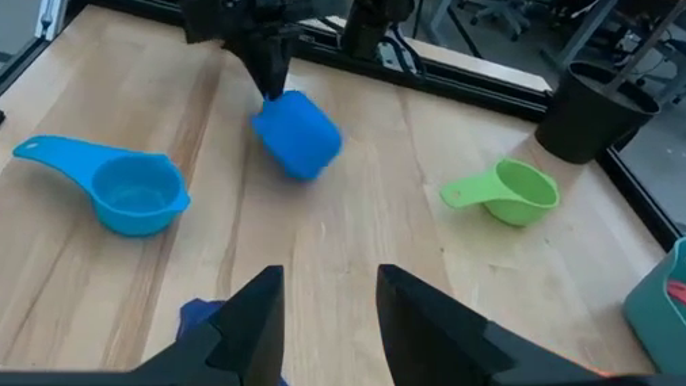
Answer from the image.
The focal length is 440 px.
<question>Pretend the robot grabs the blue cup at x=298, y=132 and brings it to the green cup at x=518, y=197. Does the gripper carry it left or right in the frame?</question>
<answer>Right.</answer>
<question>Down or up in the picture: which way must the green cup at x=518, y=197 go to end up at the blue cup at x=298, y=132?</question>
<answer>Up.</answer>
